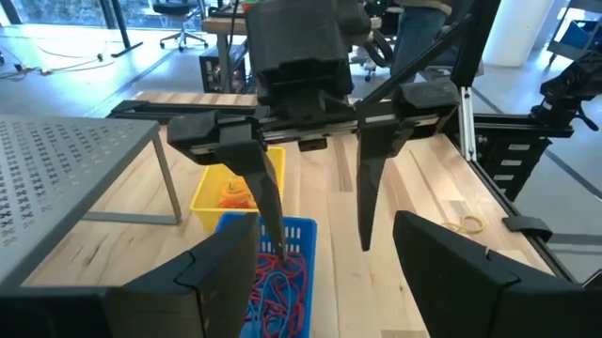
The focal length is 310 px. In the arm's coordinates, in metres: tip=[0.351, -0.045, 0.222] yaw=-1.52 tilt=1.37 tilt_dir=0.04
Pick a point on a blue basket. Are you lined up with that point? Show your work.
Blue basket: pixel (299, 226)
Going straight down, the gripper lands: below the image
Error right in the image ≈ -0.010 m
Error up in the image ≈ 0.190 m
Image right, in the arm's axes = (cos(yaw), sin(yaw)) = (cos(-1.52), sin(-1.52)) = (0.051, -0.999)
Image up, in the arm's axes = (-sin(yaw), cos(yaw)) = (0.999, 0.051)
Move = error right · image right + error up · image up = -0.010 · (0.051, -0.999) + 0.190 · (0.999, 0.051) = (0.189, 0.020) m
New position = tip + move = (0.351, -0.045) + (0.189, 0.020) = (0.540, -0.025) m
Distance to move = √(0.189² + 0.020²) = 0.190 m
Lined up (within 0.02 m)? 0.190 ≥ 0.02, so no
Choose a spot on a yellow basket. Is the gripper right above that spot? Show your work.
Yellow basket: pixel (218, 174)
Going straight down, the gripper lands: below the image
Error right in the image ≈ -0.134 m
Error up in the image ≈ 0.312 m
Image right, in the arm's axes = (cos(yaw), sin(yaw)) = (cos(-1.52), sin(-1.52)) = (0.051, -0.999)
Image up, in the arm's axes = (-sin(yaw), cos(yaw)) = (0.999, 0.051)
Move = error right · image right + error up · image up = -0.134 · (0.051, -0.999) + 0.312 · (0.999, 0.051) = (0.305, 0.150) m
New position = tip + move = (0.351, -0.045) + (0.305, 0.150) = (0.656, 0.105) m
Distance to move = √(0.305² + 0.150²) = 0.340 m
Lined up (within 0.02 m)? 0.340 ≥ 0.02, so no
